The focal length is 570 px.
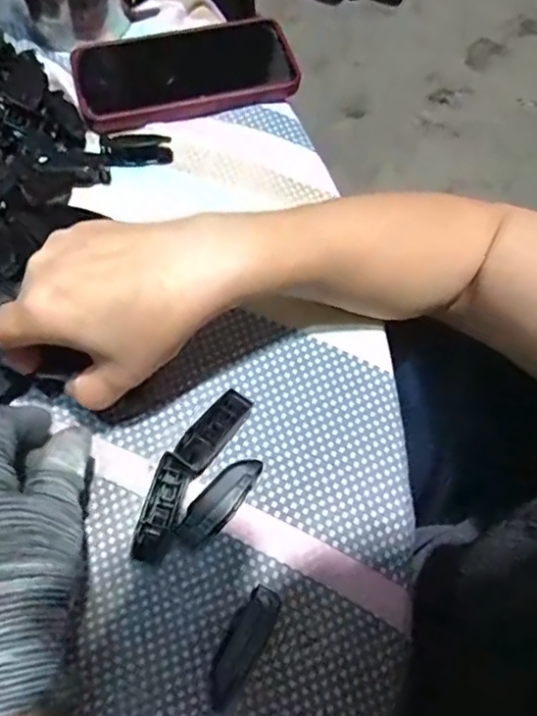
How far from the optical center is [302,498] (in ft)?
1.006

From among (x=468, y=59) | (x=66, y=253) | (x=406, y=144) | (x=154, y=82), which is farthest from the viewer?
(x=468, y=59)

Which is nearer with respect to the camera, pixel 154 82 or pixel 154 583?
pixel 154 583

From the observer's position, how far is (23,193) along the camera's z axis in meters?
0.341

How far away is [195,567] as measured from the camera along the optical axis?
0.290 m

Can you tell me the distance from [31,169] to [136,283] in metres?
0.193

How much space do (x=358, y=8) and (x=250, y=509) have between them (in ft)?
6.222

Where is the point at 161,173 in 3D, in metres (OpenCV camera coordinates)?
(-0.077, -0.132, 0.407)

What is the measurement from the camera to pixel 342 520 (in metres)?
0.302

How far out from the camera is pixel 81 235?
0.258 metres

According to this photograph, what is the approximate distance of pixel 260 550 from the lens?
0.967 ft

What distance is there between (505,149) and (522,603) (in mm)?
1488

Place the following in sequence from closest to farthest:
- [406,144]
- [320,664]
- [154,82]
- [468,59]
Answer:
[320,664] → [154,82] → [406,144] → [468,59]

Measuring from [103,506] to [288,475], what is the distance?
0.100 metres

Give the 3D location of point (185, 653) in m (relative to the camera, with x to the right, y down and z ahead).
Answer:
(-0.040, 0.143, 0.276)

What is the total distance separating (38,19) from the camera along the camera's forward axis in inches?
16.81

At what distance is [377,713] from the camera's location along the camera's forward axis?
0.267 metres

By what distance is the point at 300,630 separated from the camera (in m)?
0.283

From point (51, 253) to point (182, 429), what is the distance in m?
0.120

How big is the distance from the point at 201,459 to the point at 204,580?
0.062 metres

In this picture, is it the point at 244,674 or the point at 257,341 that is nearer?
the point at 244,674

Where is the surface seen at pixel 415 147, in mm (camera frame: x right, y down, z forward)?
(397, -565, 1530)
